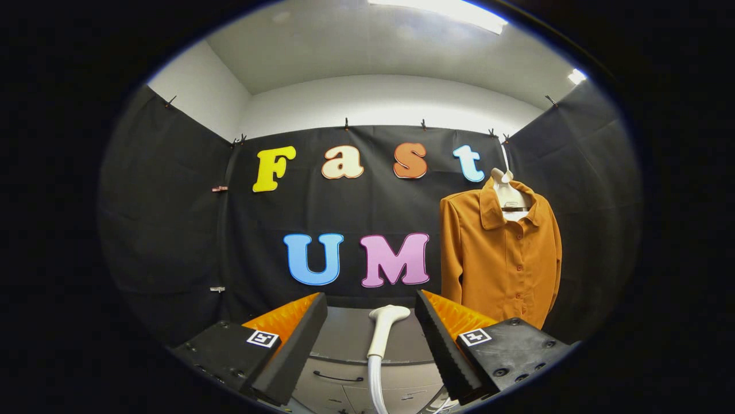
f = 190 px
<question>How do the rust-orange shirt at x=499, y=258 and the spot at x=364, y=92 compare, which is closer to the camera?</question>
<answer>The rust-orange shirt at x=499, y=258</answer>
<question>Let me know the depth of the spot at x=282, y=225.</question>
<answer>Approx. 38.6 inches</answer>
<question>How far off is the spot at x=328, y=259 from whoever took this picture?</question>
<answer>Approx. 37.9 inches</answer>
<question>What's the depth of the spot at x=411, y=137 in this frame?</question>
<answer>Approx. 44.1 inches</answer>
<question>Find the real distance, not the image one, between the spot at x=447, y=188 and the rust-orange shirt at x=499, y=258.</question>
<answer>Approx. 28.5 inches</answer>
<question>Looking at this photo, what's the depth of the spot at x=285, y=195?</question>
<answer>Approx. 39.6 inches</answer>
<question>Compute the depth of the spot at x=447, y=188 in camera coordinates.</question>
<answer>Approx. 41.4 inches</answer>
<question>distance from camera to the spot at x=364, y=186?</question>
<answer>Approx. 41.2 inches</answer>
